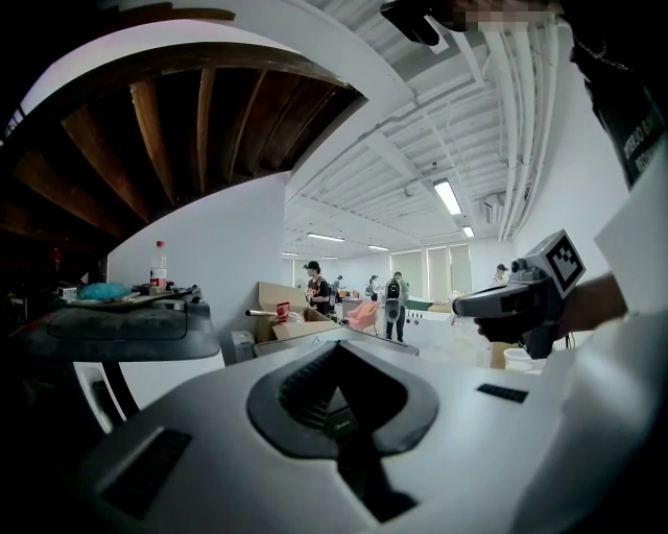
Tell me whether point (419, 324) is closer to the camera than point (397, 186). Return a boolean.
False
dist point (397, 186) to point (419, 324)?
2.85 meters.
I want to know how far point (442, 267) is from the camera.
5.46 meters.
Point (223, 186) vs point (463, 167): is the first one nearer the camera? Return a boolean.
True
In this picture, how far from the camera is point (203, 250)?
1.21 meters.
